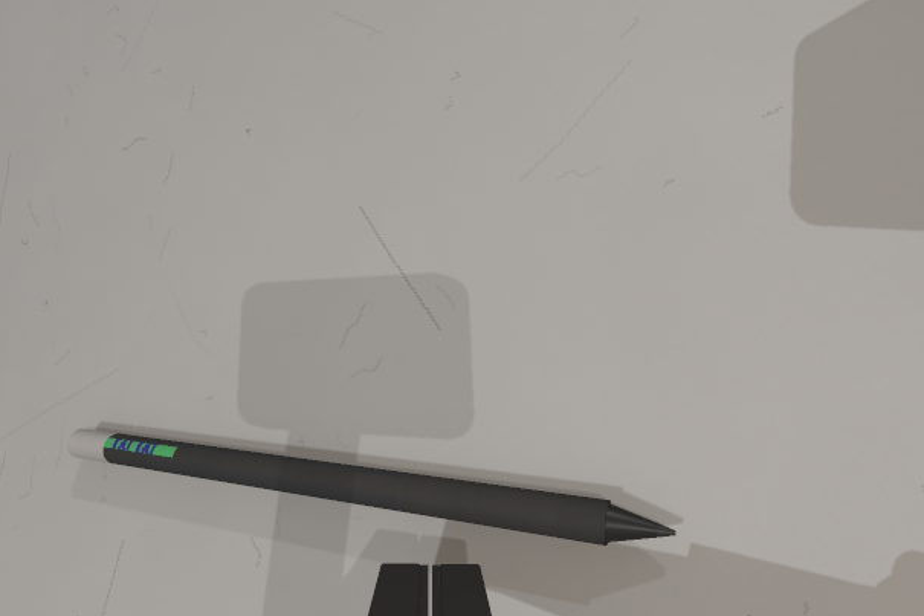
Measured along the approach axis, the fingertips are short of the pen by 0.017 m.
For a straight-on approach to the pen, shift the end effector 0.010 m left and 0.010 m up.
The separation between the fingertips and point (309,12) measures 0.145 m.
